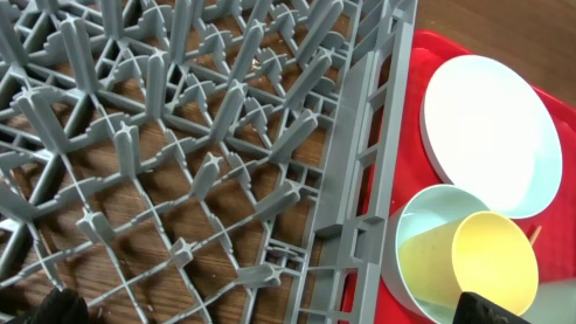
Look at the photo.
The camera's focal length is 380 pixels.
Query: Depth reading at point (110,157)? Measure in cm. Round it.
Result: 29
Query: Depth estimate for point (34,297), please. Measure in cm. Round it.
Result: 24
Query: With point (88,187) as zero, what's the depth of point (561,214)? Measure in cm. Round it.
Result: 18
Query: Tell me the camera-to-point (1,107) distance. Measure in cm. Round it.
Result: 26
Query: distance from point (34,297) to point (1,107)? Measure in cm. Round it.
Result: 14
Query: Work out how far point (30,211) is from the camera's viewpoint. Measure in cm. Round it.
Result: 24
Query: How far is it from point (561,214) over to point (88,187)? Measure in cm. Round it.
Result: 49
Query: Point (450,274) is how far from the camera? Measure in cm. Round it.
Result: 26
